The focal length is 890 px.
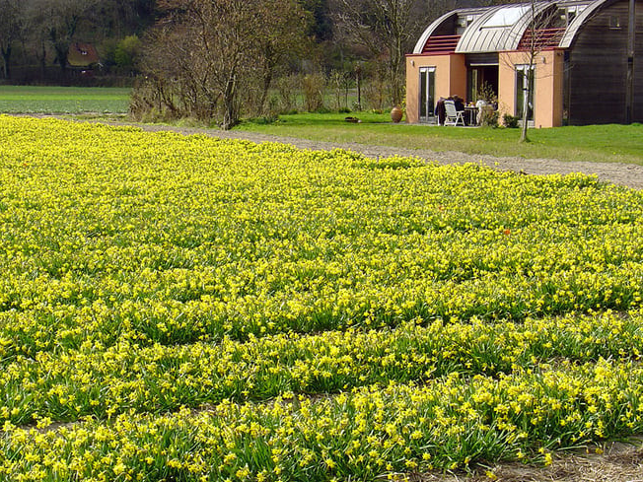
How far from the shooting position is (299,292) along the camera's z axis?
313 inches

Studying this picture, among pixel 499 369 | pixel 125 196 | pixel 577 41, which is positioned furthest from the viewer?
pixel 577 41

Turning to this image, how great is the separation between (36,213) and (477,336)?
299 inches

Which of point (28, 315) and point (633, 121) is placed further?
point (633, 121)

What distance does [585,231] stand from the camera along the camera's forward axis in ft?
35.3

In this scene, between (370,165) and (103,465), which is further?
(370,165)

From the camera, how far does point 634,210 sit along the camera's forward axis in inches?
470

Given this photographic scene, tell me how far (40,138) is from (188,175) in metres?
11.7

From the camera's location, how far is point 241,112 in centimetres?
3929

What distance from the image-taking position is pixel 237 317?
6.97 meters

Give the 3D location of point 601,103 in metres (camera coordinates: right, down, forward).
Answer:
(10.26, -5.07, 32.79)

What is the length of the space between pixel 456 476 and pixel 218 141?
20.4 meters

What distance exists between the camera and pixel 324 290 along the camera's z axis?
7736 mm

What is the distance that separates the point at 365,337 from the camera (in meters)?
6.46

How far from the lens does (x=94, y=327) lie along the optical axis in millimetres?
6727

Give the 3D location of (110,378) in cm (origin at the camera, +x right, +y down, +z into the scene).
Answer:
(-136, 89, 573)

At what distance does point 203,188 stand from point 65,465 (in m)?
10.0

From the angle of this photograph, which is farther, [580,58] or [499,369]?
[580,58]

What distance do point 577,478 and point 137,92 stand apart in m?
38.0

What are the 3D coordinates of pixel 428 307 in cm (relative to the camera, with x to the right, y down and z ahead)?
(88, 54, 728)

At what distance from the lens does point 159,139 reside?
25.5m

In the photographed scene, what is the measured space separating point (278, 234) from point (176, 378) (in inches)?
194

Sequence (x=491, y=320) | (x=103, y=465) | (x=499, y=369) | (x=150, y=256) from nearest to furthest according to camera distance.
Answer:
1. (x=103, y=465)
2. (x=499, y=369)
3. (x=491, y=320)
4. (x=150, y=256)
